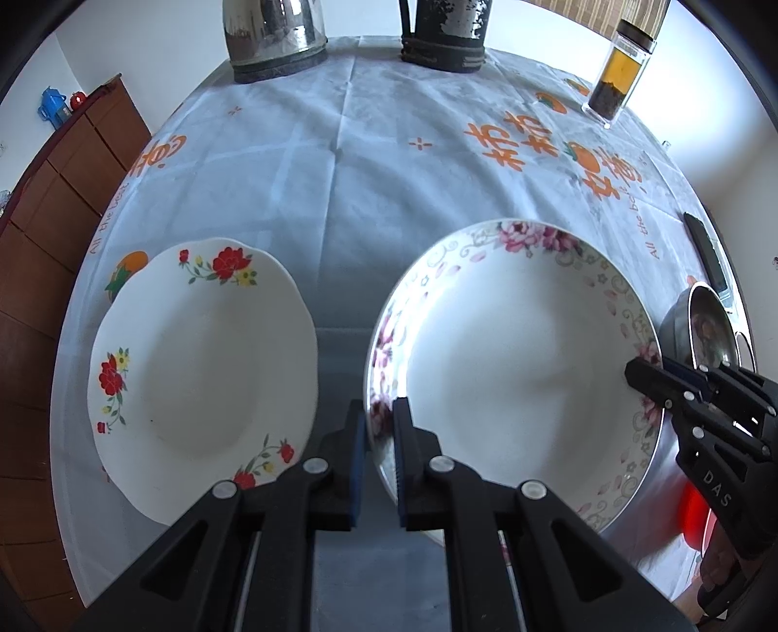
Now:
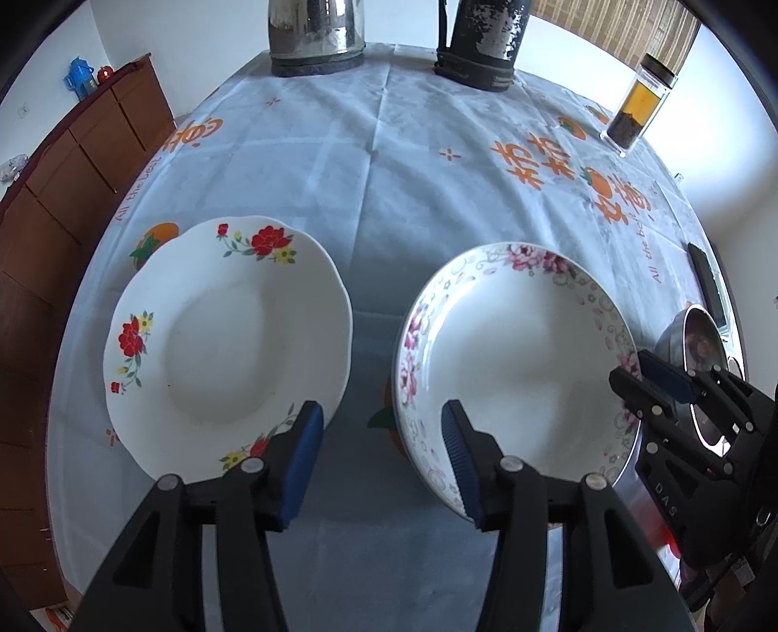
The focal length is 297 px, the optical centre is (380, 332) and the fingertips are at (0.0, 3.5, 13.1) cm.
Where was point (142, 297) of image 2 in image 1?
[117, 333]
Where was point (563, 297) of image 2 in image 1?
[569, 280]
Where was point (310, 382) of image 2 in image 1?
[282, 411]
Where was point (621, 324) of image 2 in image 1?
[638, 308]
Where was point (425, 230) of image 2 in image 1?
[397, 231]
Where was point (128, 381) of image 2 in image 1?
[113, 420]
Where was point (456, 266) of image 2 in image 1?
[434, 257]
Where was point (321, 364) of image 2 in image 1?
[290, 391]
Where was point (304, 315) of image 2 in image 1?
[270, 339]
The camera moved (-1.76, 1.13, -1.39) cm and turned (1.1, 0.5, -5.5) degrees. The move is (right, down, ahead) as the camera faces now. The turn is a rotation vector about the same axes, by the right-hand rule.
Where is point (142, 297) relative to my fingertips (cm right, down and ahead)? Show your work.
Same point in image 1: (117, 333)
Lens distortion: too large to triangulate
Depth by eye ≈ 16.2 cm
Right of the camera ≈ -17.1 cm
Down from the camera ≈ -2.5 cm
Offset = (right, down, depth) - fingertips = (-17.1, -2.5, 16.2) - (0.0, 3.5, 13.1) = (-17.1, -6.0, 3.1) cm
Between the fingers? no
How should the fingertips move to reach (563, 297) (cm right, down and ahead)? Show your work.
Same point in image 1: (569, 280)
Lens distortion: too large to triangulate
Depth by eye ≈ 18.3 cm
Right of the camera ≈ 13.1 cm
Down from the camera ≈ -2.5 cm
Offset = (right, down, depth) - fingertips = (13.1, -2.5, 18.3) - (0.0, 3.5, 13.1) = (13.1, -6.0, 5.2) cm
Between the fingers? no
